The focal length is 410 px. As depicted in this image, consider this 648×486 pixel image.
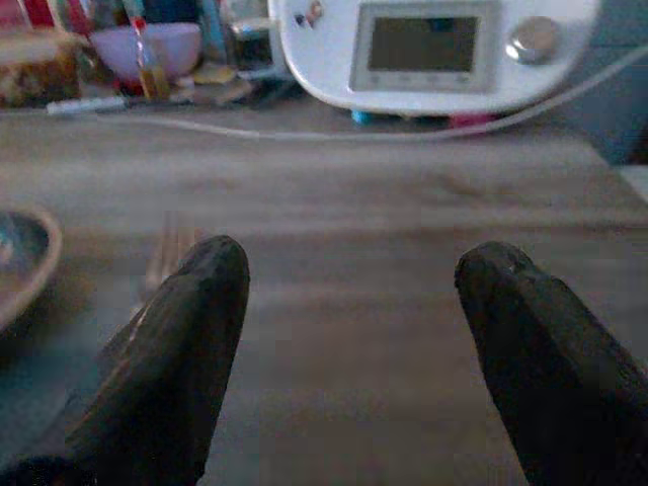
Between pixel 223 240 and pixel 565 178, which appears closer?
pixel 223 240

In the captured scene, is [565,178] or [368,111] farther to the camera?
[368,111]

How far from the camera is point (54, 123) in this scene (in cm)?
41.2

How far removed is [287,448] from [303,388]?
2.1 cm

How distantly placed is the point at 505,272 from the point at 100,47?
568mm

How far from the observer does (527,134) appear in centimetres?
31.6

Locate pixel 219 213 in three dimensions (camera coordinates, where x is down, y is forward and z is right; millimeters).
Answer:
(-14, 237, -59)

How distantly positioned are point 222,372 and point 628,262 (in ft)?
0.604

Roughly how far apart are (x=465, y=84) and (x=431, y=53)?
40 millimetres

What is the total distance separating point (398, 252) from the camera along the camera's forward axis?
19.6 centimetres

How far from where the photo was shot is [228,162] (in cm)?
30.6

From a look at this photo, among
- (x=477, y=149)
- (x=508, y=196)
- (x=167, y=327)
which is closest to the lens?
(x=167, y=327)

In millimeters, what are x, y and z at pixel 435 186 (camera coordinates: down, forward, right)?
(-31, 253, 71)

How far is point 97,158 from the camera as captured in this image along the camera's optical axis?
1.071 ft

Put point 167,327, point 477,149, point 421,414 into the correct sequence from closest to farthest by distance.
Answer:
point 167,327 < point 421,414 < point 477,149

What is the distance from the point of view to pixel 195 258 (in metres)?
0.085

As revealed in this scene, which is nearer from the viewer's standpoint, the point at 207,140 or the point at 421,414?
the point at 421,414

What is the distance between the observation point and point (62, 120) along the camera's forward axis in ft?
1.367

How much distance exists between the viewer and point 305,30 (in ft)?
1.213

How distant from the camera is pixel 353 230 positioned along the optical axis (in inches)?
8.45

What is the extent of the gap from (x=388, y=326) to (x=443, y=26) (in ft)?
0.938

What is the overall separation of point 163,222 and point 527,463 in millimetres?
208

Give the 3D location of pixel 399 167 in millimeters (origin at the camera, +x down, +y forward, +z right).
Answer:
(-47, 279, 53)
